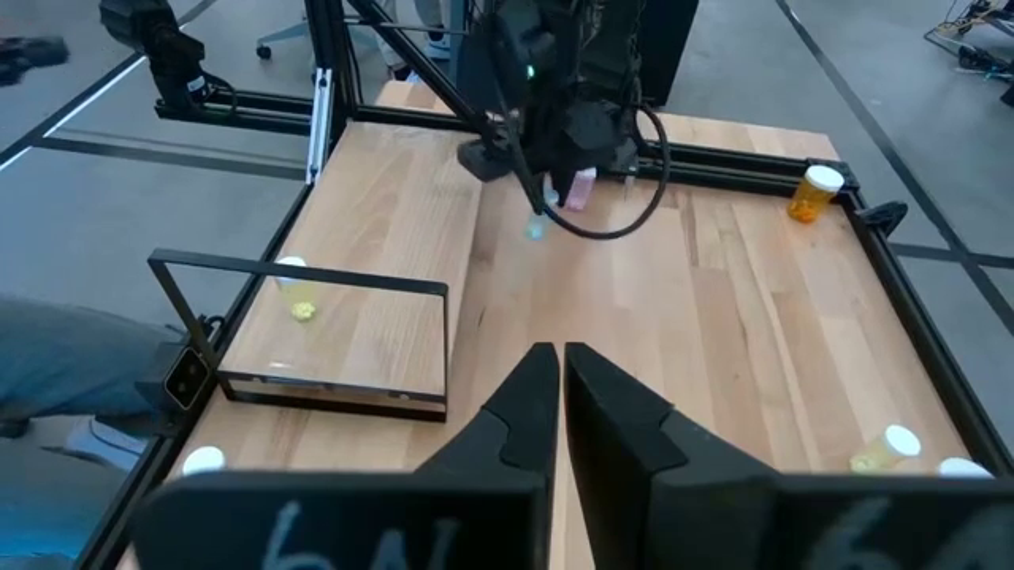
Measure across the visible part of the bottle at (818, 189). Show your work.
Actual span: about 7.6 cm
Edge pixels: (801, 221), (830, 168)
Apparent span = sqrt((830 - 801)^2 + (221 - 168)^2) = 60 px
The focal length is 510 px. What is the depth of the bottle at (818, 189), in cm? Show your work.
Depth = focal length * actual span / apparent span = 510 * 7.6 / 60 = 64.6 cm
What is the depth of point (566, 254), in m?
0.628
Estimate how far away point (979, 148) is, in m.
2.720
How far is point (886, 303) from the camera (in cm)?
61.0
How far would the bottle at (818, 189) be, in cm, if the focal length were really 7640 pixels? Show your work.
Depth = focal length * actual span / apparent span = 7640 * 7.6 / 60 = 967.7 cm
